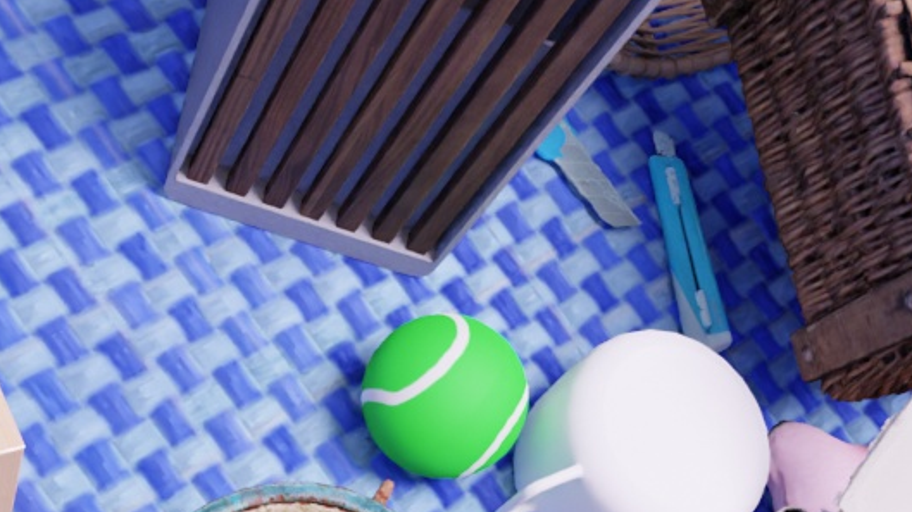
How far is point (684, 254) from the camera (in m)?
0.734
